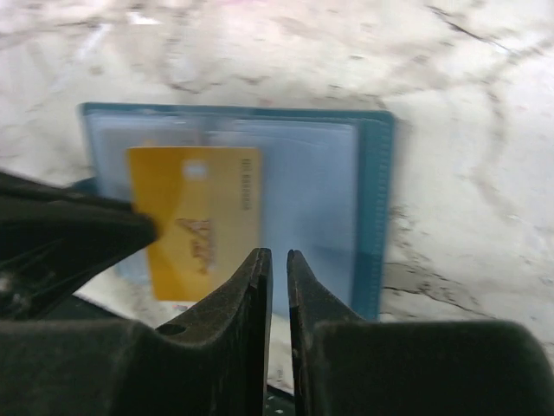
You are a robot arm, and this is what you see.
Prompt: Please tell me whether point 51,203 or the gold card @ 201,217 is farther from the camera.
Response: gold card @ 201,217

Prompt: I want to know how far point 527,130 is from the camera. Give it in centimetres.
Response: 13.6

Prompt: Depth-wise, which is further back, point 90,302 or point 542,328?
Response: point 90,302

